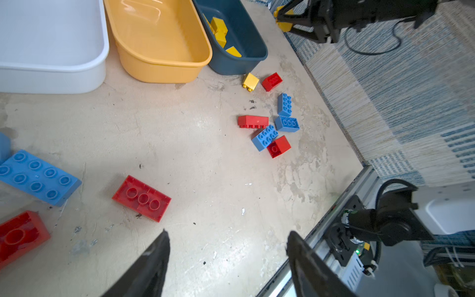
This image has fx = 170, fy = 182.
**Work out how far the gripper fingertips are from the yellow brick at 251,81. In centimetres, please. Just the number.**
38.5

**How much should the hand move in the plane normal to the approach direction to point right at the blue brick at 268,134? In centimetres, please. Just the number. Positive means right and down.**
9.5, 6.5

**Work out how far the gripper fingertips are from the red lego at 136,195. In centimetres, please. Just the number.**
17.1

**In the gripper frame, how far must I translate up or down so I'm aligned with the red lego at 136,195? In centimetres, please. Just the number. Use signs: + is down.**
6.6

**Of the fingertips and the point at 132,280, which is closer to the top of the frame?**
the fingertips

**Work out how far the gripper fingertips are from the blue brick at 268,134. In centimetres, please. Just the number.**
30.7

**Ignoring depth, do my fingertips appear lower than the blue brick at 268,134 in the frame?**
yes

